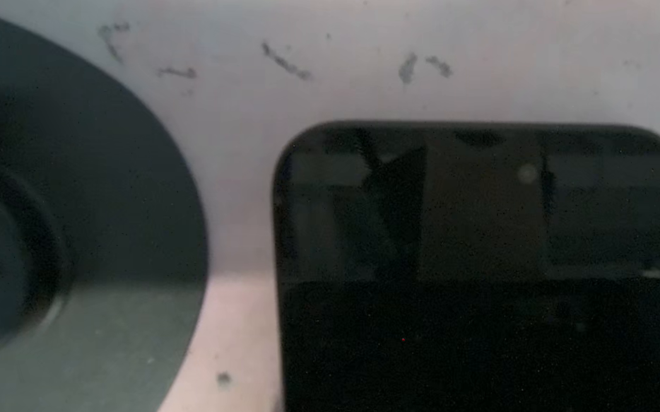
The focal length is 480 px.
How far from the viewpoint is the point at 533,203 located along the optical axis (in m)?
0.076

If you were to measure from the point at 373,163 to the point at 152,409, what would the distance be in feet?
0.219

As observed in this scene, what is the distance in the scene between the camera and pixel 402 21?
0.280 feet

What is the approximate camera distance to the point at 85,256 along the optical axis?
0.358ft

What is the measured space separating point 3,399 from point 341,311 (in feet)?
0.239

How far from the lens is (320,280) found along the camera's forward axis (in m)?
0.089

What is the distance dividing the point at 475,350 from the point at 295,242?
0.037 m

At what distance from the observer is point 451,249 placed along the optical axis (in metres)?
0.082

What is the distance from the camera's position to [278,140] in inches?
3.76

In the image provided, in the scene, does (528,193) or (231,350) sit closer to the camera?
(528,193)

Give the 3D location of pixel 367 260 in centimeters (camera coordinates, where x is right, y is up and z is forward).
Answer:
(0.7, -0.9, 8.6)

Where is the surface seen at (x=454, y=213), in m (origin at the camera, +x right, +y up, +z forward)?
(0.022, -0.001, 0.081)

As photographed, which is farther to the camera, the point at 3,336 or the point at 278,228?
the point at 3,336

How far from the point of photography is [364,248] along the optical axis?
0.283 feet

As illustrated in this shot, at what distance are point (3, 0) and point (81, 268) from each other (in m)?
0.046

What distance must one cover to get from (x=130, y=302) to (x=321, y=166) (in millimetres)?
48

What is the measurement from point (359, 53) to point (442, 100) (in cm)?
1.7

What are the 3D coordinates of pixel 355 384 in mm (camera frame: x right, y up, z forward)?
(5, -31, 91)

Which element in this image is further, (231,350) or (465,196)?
(231,350)

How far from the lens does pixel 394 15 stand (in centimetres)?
8.6

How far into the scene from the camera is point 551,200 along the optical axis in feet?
0.248
